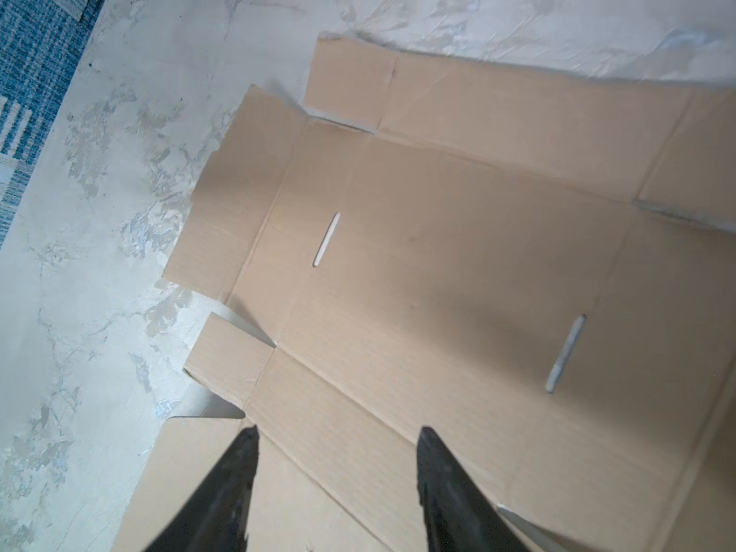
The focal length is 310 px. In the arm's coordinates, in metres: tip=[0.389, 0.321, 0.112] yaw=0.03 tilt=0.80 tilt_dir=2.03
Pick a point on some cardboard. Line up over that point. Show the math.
Cardboard: at (493, 236)
Going straight down, the gripper lands at: (397, 405)
Error right in the picture ≈ 0.060 m
Error up in the picture ≈ 0.085 m
Picture right, in the arm's axes = (cos(yaw), sin(yaw)) = (cos(0.03), sin(0.03)) = (1.000, 0.030)
Picture up, in the arm's axes = (-sin(yaw), cos(yaw)) = (-0.030, 1.000)
Move = error right · picture right + error up · picture up = 0.060 · (1.000, 0.030) + 0.085 · (-0.030, 1.000) = (0.057, 0.087) m
Goal = tip + move = (0.389, 0.321) + (0.057, 0.087) = (0.446, 0.408) m
Distance to move = √(0.057² + 0.087²) = 0.104 m
Lined up before the move (within 0.02 m)? 0.104 ≥ 0.02, so no
